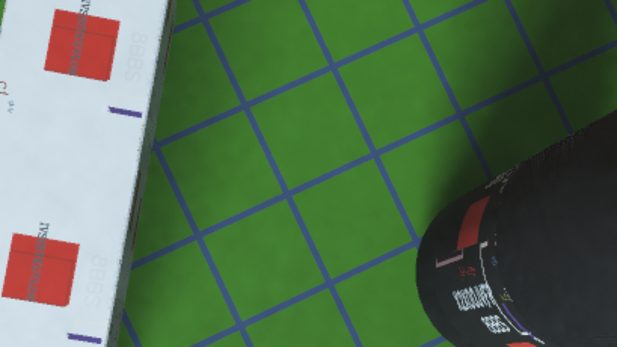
deeper of pixel (456, 231) and the box @ (58, 183): Pixel (456, 231)
closer: pixel (85, 243) or pixel (382, 184): Pixel (85, 243)
closer to viewer pixel (471, 335) vs pixel (18, 76): Pixel (18, 76)
pixel (459, 266) distance from viewpoint: 57.3 cm
pixel (156, 290) depth value: 65.0 cm
estimated 3D distance, the box @ (58, 183) to pixel (85, 243): 2.5 cm
